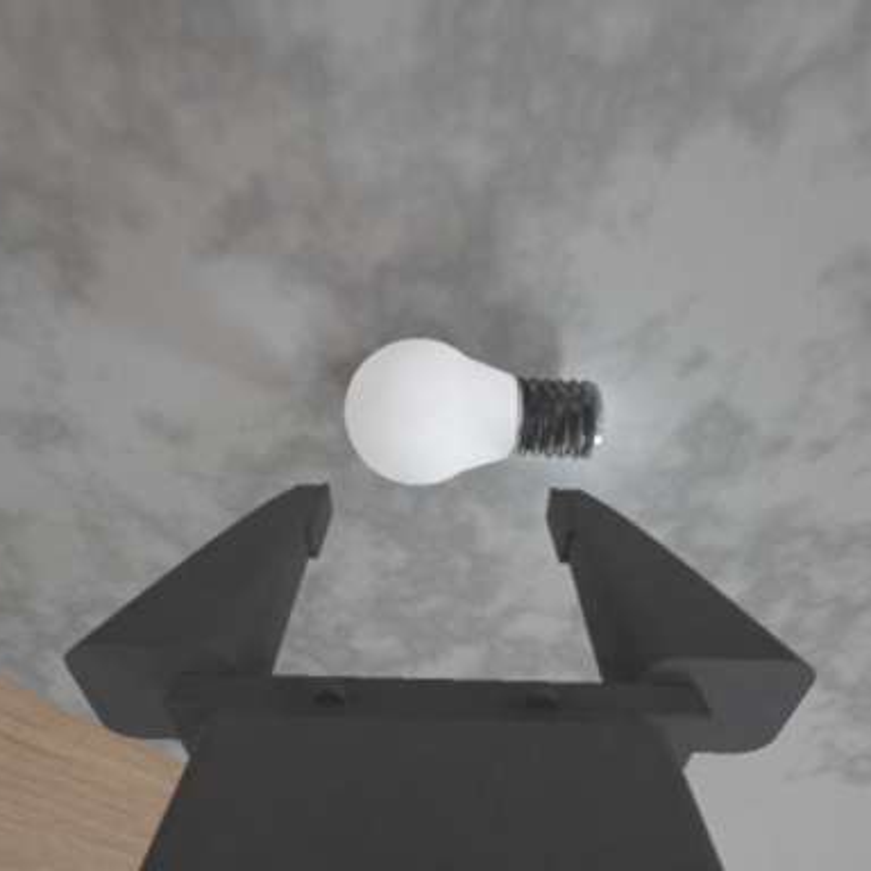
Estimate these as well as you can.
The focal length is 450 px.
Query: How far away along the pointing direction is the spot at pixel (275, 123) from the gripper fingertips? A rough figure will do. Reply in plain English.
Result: The axial distance from the jaws to the spot at pixel (275, 123) is 4 cm.
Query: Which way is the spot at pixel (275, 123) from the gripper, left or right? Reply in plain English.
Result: Aligning the TCP with the spot at pixel (275, 123) requires a shift to the left.
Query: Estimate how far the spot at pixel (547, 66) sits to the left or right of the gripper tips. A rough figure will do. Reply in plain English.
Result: The TCP must translate sideways to align with the spot at pixel (547, 66), by 3 cm to the right.
